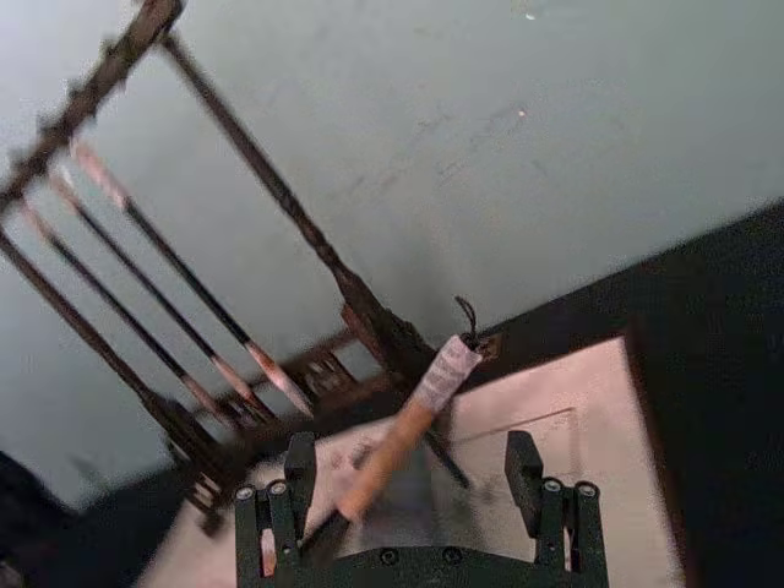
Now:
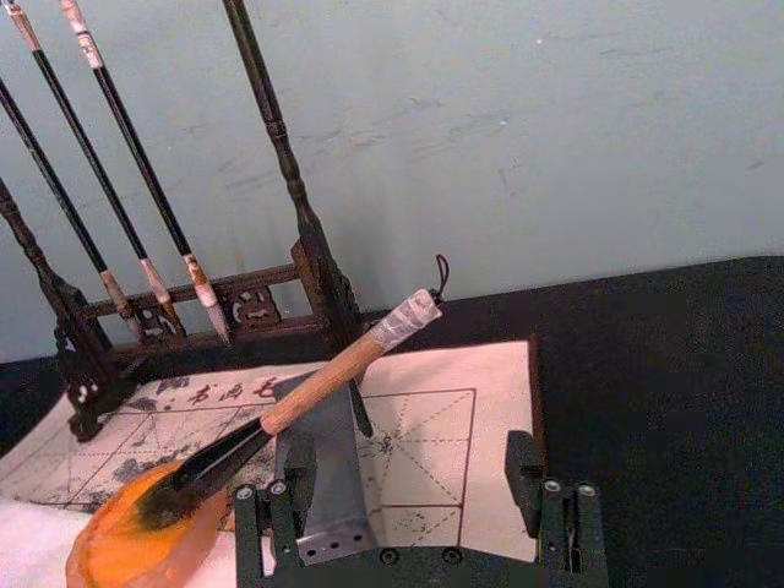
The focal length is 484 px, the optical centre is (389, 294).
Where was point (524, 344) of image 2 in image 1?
[619, 341]
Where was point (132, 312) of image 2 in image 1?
[223, 411]
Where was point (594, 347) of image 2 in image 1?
[701, 324]
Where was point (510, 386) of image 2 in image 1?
[611, 396]
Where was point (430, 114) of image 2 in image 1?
[443, 131]
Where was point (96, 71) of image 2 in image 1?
[127, 209]
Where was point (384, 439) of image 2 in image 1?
[484, 488]
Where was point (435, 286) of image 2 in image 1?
[507, 299]
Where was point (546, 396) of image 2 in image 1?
[657, 398]
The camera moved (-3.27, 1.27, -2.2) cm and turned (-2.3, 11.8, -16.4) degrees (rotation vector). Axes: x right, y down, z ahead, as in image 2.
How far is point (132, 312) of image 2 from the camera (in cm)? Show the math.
Match in image 1: (223, 411)
Lens distortion: small
With the camera's turn undone = (223, 411) rotated by (2.3, -11.8, 16.4) degrees = (77, 330)
Parallax in x = 77 - 132 = -55 px
Pixels from centre = 77 - 389 = -312 px
Depth = (focal length * move right - pixels from centre * move ahead) / parallax = (484 * (-3.27) - (-312) * (-2.2)) / (-55) = (-1582.68 - 686.4) / (-55) = -2269.08 / (-55) = 41.3 cm
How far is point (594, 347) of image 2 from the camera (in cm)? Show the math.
Match in image 1: (701, 324)
Lens distortion: small
With the camera's turn undone = (701, 324) rotated by (2.3, -11.8, 16.4) degrees = (559, 368)
Parallax in x = 559 - 594 = -35 px
Pixels from centre = 559 - 389 = 170 px
Depth = (focal length * move right - pixels from centre * move ahead) / parallax = (484 * (-3.27) - 170 * (-2.2)) / (-35) = (-1582.68 - (-374)) / (-35) = -1208.68 / (-35) = 34.5 cm
